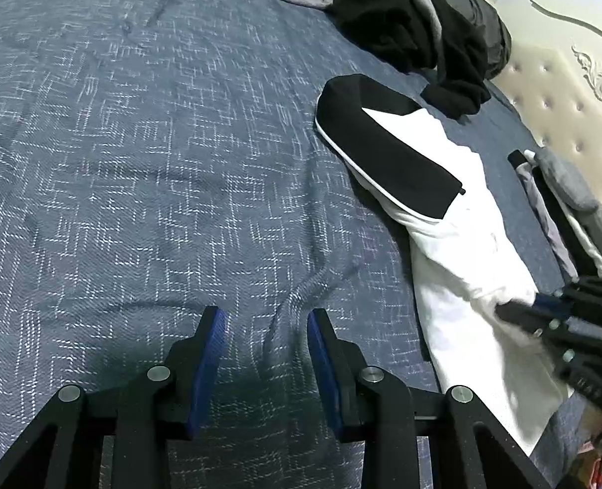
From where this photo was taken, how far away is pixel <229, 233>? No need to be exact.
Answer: About 151 mm.
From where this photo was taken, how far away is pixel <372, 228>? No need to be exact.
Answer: About 212 mm.
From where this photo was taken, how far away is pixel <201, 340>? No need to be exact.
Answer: About 89 mm.
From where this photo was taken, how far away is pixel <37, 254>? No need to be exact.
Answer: About 94 mm.
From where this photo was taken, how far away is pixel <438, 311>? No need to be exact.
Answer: About 186 mm.
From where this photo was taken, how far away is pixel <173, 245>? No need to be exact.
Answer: About 134 mm.
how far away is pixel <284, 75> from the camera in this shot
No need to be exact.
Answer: About 237 mm.
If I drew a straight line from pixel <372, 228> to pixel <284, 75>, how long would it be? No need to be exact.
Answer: About 151 mm.
